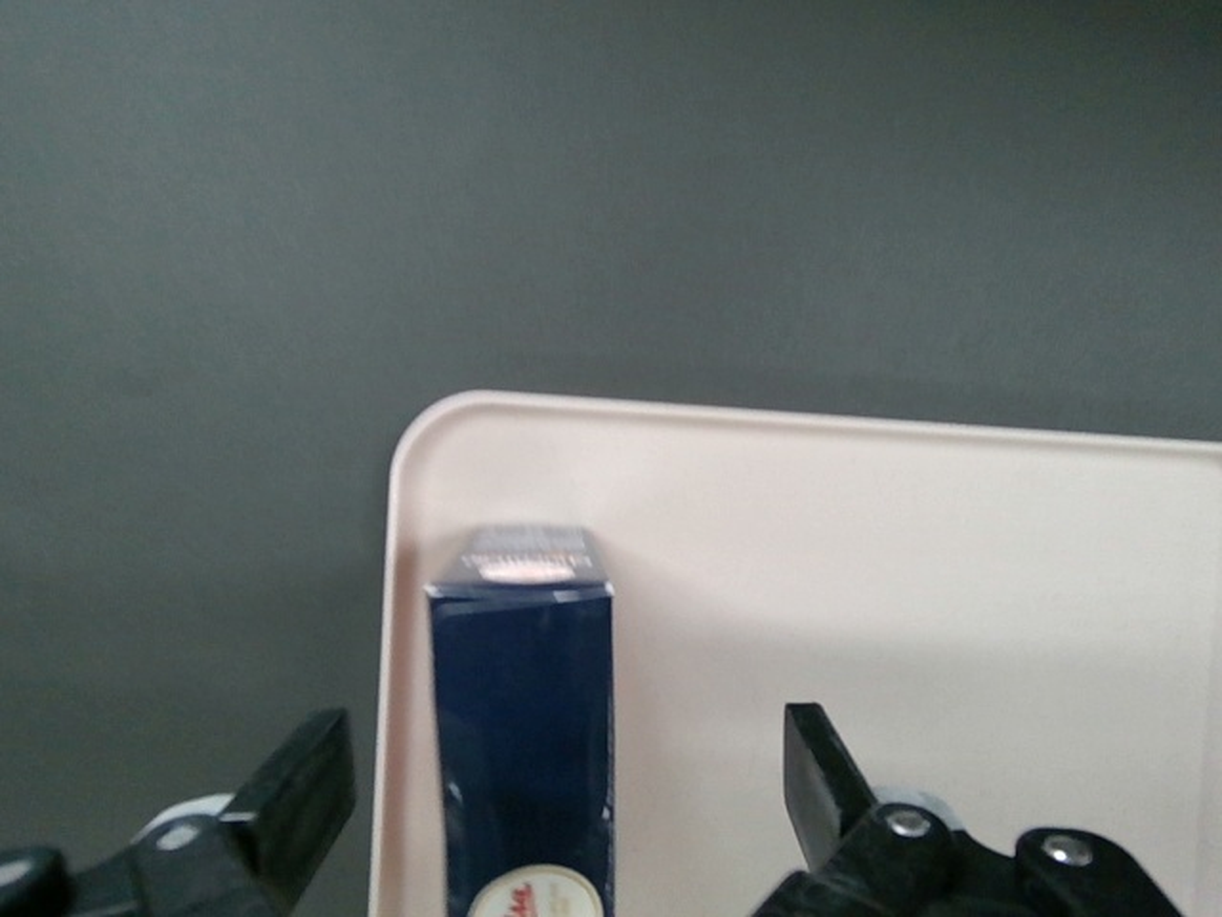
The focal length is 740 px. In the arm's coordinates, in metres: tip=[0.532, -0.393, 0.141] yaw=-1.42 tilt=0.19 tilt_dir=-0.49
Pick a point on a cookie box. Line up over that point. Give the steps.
Cookie box: at (526, 726)
Where the gripper would land: (559, 692)
Gap right in the image ~ -0.007 m
Gap up in the image ~ -0.008 m
Image right, in the arm's axes = (cos(yaw), sin(yaw)) = (cos(-1.42), sin(-1.42)) = (0.150, -0.989)
Image up, in the arm's axes = (-sin(yaw), cos(yaw)) = (0.989, 0.150)
Move = gap right * image right + gap up * image up = -0.007 * (0.150, -0.989) + (-0.008) * (0.989, 0.150) = (-0.009, 0.006) m
Target = tip + move = (0.532, -0.393) + (-0.009, 0.006) = (0.523, -0.387) m
Distance to move = sqrt((-0.009)**2 + 0.006**2) = 0.011 m
Already lined up (within 0.02 m)? 0.011 < 0.02, so yes
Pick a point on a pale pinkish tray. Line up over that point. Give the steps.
Pale pinkish tray: at (917, 572)
Where the gripper would land: (559, 692)
Gap right in the image ~ 0.156 m
Gap up in the image ~ 0.006 m
Image right, in the arm's axes = (cos(yaw), sin(yaw)) = (cos(-1.42), sin(-1.42)) = (0.150, -0.989)
Image up, in the arm's axes = (-sin(yaw), cos(yaw)) = (0.989, 0.150)
Move = gap right * image right + gap up * image up = 0.156 * (0.150, -0.989) + 0.006 * (0.989, 0.150) = (0.029, -0.153) m
Target = tip + move = (0.532, -0.393) + (0.029, -0.153) = (0.561, -0.546) m
Distance to move = sqrt(0.029**2 + (-0.153)**2) = 0.156 m
Already lined up (within 0.02 m)? 0.156 >= 0.02, so no
